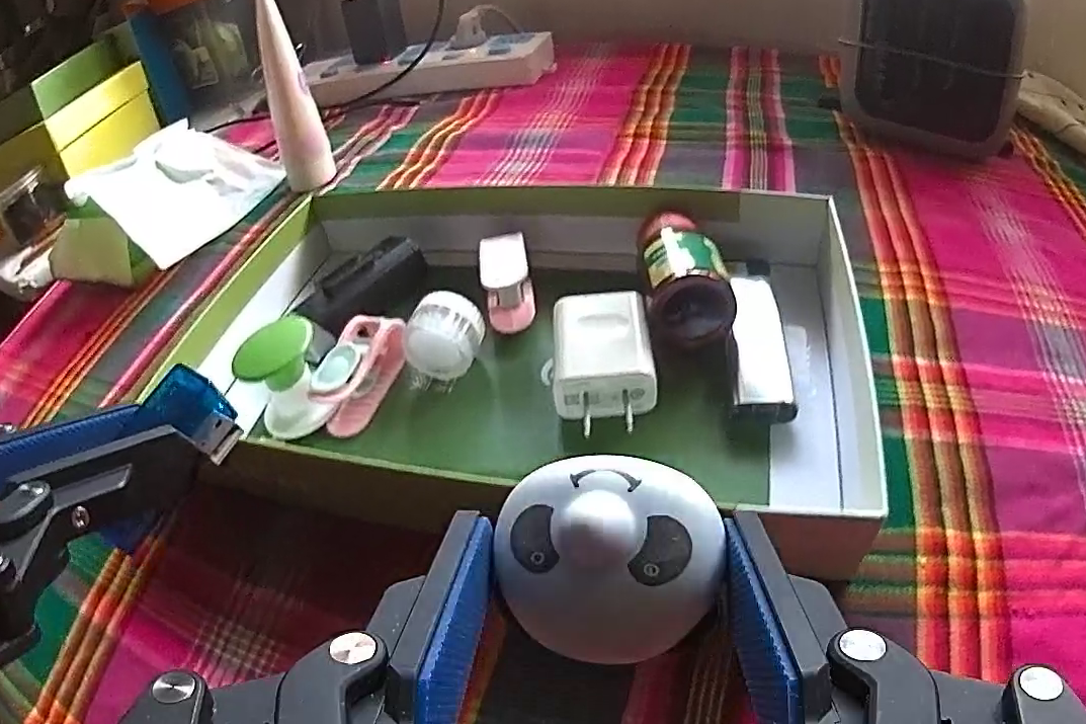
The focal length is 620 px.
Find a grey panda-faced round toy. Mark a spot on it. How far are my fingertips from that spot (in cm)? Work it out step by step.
Where the fingertips would meet: pixel (603, 543), depth ≈ 12.9 cm
Grey panda-faced round toy: pixel (610, 569), depth ≈ 10.6 cm
Ahead = object depth - fingertip depth = 10.6 - 12.9 = -2.3 cm
Right of the fingertips ≈ 0.1 cm
Down from the fingertips ≈ -0.2 cm
Total distance = √(ahead² + right² + down²) = √((-2.3)² + 0.1² + (-0.2)²) = 2.3 cm
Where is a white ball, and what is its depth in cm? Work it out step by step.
Position in the image: (445, 325)
Edges: (419, 379), (466, 298)
Size in pixels = √((466 - 419)² + (379 - 298)²) = 94 px
Actual size ≈ 3.4 cm
Depth = focal length × actual size / size in pixels = 620 × 3.4 / 94 = 22.4 cm
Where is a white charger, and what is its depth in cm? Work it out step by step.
Position in the image: (604, 353)
Edges: (551, 369), (653, 355)
Size in pixels = √((653 - 551)² + (369 - 355)²) = 103 px
Actual size ≈ 3.3 cm
Depth = focal length × actual size / size in pixels = 620 × 3.3 / 103 = 19.9 cm
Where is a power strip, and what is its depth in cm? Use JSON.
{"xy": [442, 62], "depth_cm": 45.0}
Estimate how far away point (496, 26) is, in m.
0.504
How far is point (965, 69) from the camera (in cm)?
29.1
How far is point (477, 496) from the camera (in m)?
0.155
